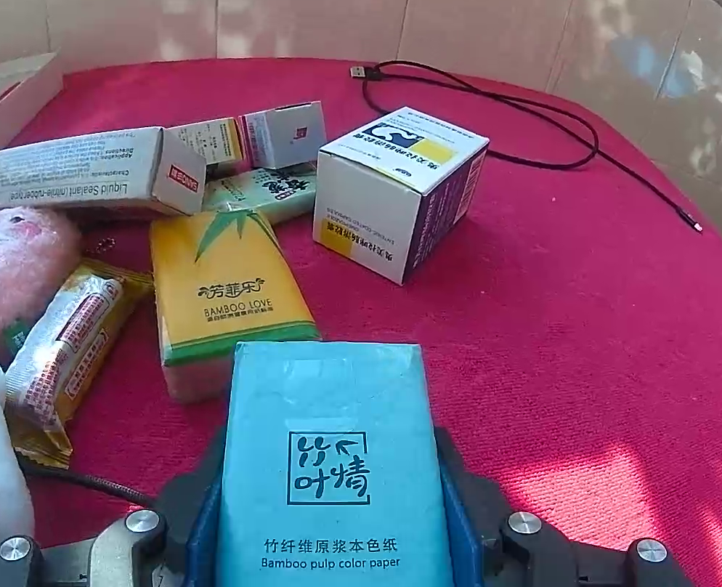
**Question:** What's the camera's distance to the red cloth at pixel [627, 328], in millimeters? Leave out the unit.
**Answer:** 205

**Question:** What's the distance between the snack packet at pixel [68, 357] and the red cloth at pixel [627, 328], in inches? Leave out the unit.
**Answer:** 9.9

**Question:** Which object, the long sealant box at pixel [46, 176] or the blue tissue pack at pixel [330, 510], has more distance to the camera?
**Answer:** long sealant box

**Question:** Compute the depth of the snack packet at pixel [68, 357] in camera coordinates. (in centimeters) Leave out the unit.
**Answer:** 12.6

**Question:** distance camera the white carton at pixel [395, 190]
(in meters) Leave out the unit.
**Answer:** 0.172

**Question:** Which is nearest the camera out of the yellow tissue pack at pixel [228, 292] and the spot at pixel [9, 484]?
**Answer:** spot at pixel [9, 484]

